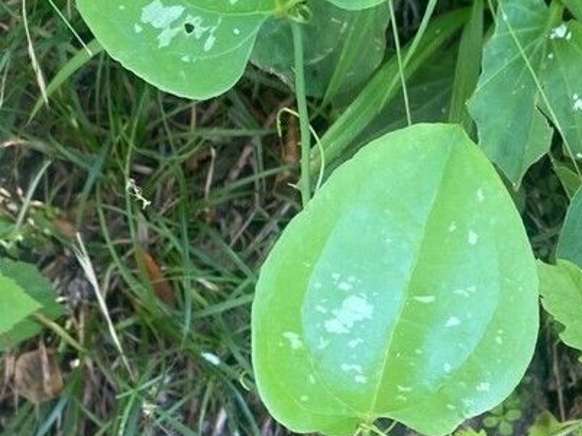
16 cm of clearance, enough for the smilax leaf at (x=397, y=293)?
A) Yes
B) No
A
please estimate depth for the smilax leaf at (x=397, y=293)
A) 20.6 cm
B) 9.9 cm
C) 42.9 cm
D) 4.8 cm
C
